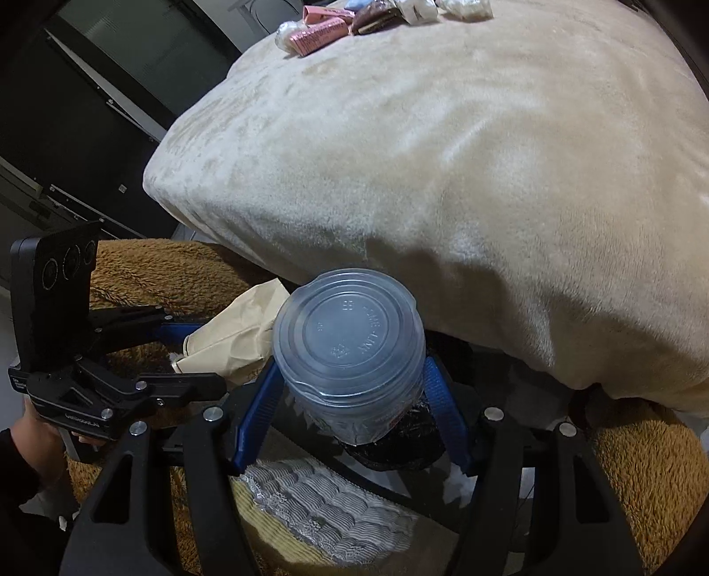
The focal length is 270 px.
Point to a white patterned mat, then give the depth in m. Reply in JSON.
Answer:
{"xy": [323, 509], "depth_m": 0.287}

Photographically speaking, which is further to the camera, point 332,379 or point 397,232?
point 397,232

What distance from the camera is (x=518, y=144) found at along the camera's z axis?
0.300 ft

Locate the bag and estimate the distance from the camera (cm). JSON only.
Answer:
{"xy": [234, 328], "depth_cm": 15.2}

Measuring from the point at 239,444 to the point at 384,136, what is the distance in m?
0.148

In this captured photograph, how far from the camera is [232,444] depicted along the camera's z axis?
0.211 ft

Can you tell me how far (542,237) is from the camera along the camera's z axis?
87 mm

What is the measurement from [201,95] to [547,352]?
5.833 ft

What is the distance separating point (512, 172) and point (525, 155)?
0.040 ft

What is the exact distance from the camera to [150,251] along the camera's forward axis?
27.9 centimetres

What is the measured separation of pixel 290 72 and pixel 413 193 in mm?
216

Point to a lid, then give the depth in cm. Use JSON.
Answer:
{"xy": [348, 341], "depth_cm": 9.5}

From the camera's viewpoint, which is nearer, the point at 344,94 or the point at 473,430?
the point at 473,430

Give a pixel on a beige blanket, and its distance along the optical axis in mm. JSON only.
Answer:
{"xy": [443, 155], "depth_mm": 108}

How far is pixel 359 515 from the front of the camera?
0.300 m

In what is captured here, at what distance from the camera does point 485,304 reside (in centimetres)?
12.9

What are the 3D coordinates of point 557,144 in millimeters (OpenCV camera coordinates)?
(93, -68, 82)

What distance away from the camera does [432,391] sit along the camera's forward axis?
9.8 centimetres

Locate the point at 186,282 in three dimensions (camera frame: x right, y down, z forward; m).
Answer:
(-0.209, -0.015, 0.299)

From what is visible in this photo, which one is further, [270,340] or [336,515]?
[336,515]

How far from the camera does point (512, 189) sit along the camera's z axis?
0.092 m
